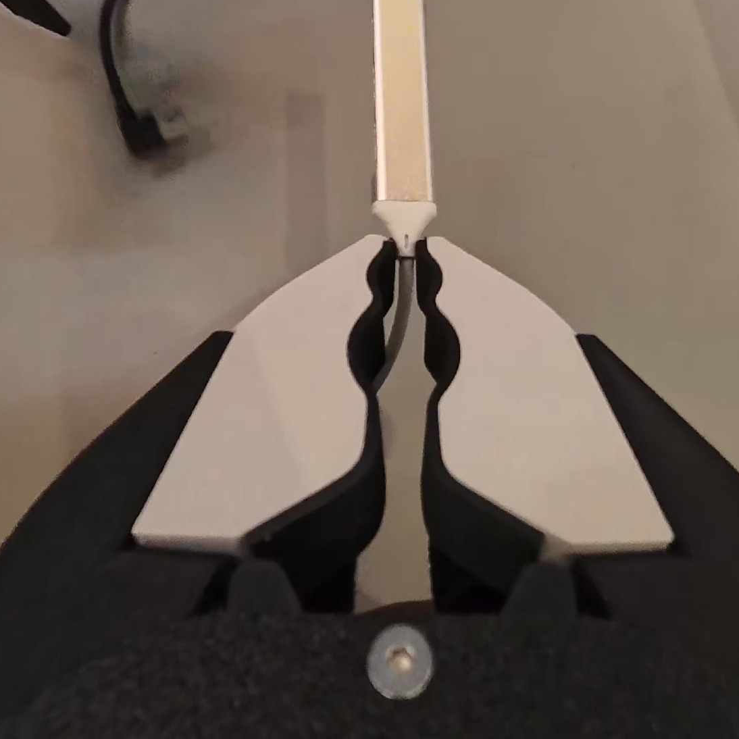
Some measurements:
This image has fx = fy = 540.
Input: Compared with the spot at [280, 494], is the spot at [288, 334] closer to the camera? Answer yes or no.
Output: No.
Input: Compared with the spot at [390, 28], is the spot at [291, 471] closer to the camera? Answer yes or no.
Output: Yes.
Input: Compared with the spot at [70, 84], is the spot at [290, 490] closer to the camera? Answer yes or no.
Output: Yes.
Input: How far does the spot at [605, 392] lie from the point of view of this shot? Answer in cm. A rough figure will do.
Output: 8 cm.
